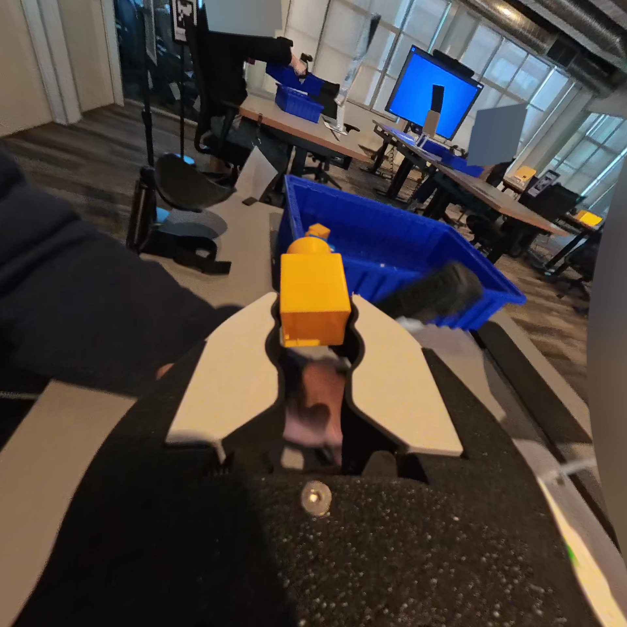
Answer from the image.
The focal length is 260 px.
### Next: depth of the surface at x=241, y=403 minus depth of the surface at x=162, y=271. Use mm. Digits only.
-171

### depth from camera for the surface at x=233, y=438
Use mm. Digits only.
64

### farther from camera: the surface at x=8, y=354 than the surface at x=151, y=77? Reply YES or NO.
NO.

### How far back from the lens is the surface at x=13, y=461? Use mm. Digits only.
184

